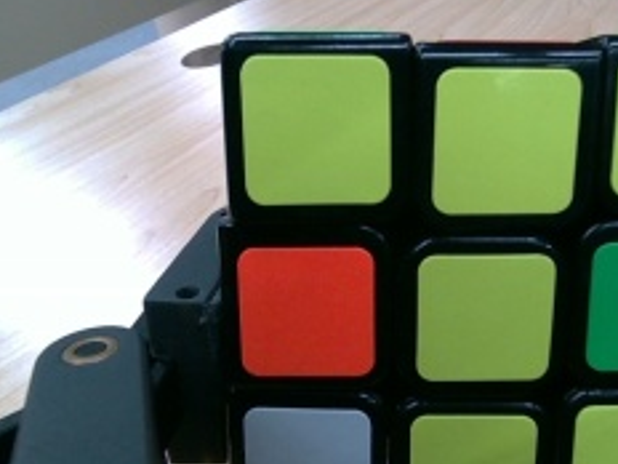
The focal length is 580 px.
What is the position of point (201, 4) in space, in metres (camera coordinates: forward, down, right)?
(1.795, -0.688, -0.318)

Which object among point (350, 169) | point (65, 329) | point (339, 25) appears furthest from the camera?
point (339, 25)

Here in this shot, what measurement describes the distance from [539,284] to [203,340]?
0.141 ft

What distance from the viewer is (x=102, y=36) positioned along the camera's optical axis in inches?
63.67

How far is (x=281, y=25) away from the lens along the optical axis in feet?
1.706

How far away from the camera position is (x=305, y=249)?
0.073 metres

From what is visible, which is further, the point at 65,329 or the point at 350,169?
the point at 65,329

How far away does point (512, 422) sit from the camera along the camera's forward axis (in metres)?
0.072

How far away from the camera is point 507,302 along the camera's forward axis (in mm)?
69

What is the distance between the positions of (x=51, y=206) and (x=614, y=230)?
334 mm

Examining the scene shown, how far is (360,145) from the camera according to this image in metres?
0.068

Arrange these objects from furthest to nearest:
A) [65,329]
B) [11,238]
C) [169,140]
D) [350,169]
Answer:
[169,140], [11,238], [65,329], [350,169]

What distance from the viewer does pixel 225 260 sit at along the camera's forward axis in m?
0.075

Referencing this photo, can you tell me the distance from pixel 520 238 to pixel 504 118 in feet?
0.048

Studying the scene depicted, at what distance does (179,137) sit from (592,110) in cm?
34.5

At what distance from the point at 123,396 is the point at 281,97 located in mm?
38

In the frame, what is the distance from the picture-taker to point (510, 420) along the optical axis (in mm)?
72

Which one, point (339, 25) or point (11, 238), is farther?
point (339, 25)

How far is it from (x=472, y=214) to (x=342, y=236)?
0.016 meters

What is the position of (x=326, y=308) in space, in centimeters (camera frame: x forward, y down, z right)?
(7.4, 1.0, 0.2)

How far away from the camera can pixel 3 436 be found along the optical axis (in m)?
0.074

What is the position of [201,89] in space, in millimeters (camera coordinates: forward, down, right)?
(441, -106, -78)

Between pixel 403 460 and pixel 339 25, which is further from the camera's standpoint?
pixel 339 25
